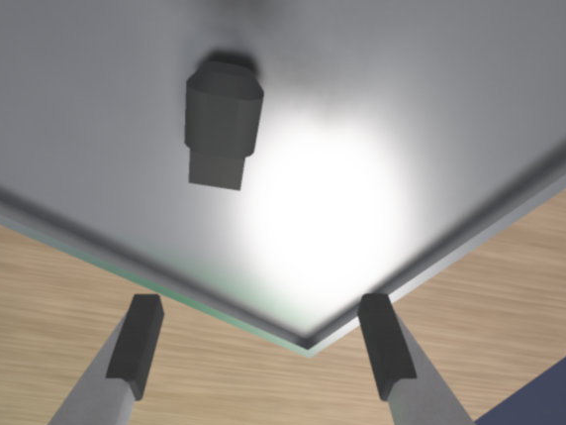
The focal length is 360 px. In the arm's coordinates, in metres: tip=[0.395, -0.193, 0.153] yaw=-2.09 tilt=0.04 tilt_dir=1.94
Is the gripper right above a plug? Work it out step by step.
Plug: at (221, 123)
Spot straight below the gripper: (264, 198)
Gap right in the image ~ -0.015 m
Gap up in the image ~ 0.042 m
Image right, in the arm's axes = (cos(yaw), sin(yaw)) = (cos(-2.09), sin(-2.09)) = (-0.496, -0.868)
Image up, in the arm's axes = (-sin(yaw), cos(yaw)) = (0.868, -0.496)
Move = gap right * image right + gap up * image up = -0.015 * (-0.496, -0.868) + 0.042 * (0.868, -0.496) = (0.044, -0.008) m
New position = tip + move = (0.395, -0.193) + (0.044, -0.008) = (0.439, -0.201) m
Distance to move = sqrt(0.044**2 + (-0.008)**2) = 0.045 m
Lined up (within 0.02 m)? 0.045 >= 0.02, so no
